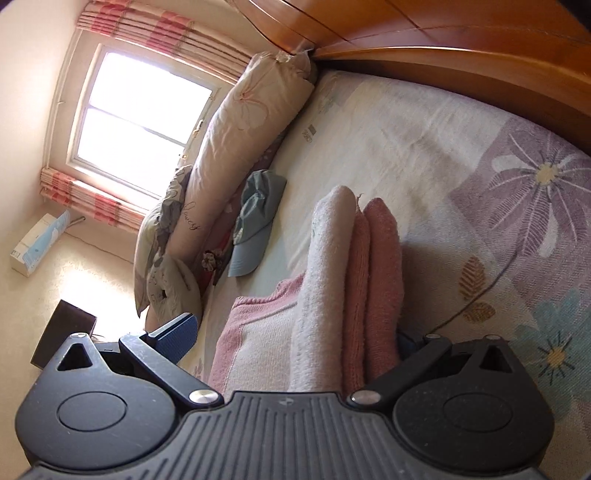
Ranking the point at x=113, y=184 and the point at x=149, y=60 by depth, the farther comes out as the point at x=113, y=184.
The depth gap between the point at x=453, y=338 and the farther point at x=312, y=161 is 35.7 centimeters.
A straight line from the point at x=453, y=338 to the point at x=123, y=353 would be 17.0 centimeters long.
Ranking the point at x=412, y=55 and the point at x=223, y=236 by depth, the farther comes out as the point at x=223, y=236.
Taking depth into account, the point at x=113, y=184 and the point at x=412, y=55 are 322.6 centimeters apart.
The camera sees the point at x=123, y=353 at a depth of 7.8 centimeters.
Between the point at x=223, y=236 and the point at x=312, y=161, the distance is 52.9 centimeters.
